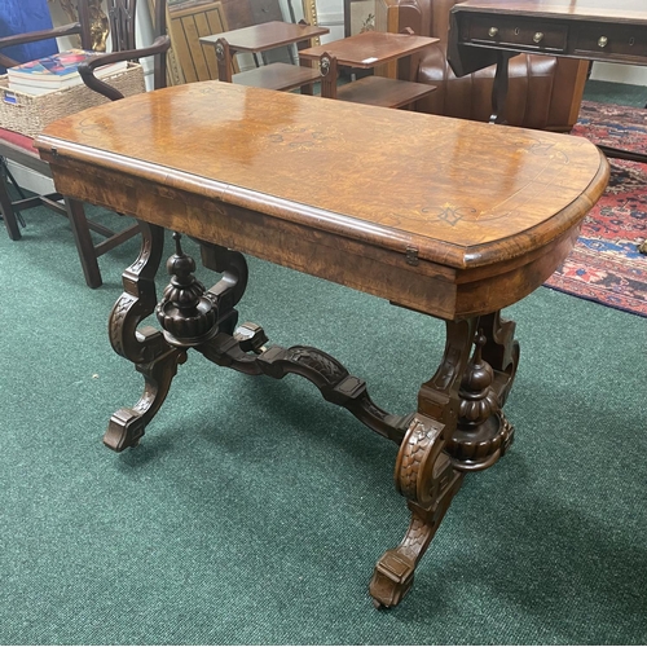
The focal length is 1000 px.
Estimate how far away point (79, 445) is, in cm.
205.7
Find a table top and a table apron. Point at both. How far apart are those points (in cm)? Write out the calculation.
Table top: pixel (347, 167), depth ≈ 159.3 cm
Table apron: pixel (325, 249), depth ≈ 149.3 cm
Offset across the image ≈ 14.2 cm
Depth offset = 159.3 − 149.3 = 10.0 cm
Straight-line distance = √(offset across the image² + depth offset²) = √(14.2² + 10.0²) = 17.4 cm
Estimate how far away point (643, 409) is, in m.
2.101
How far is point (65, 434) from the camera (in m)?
2.092
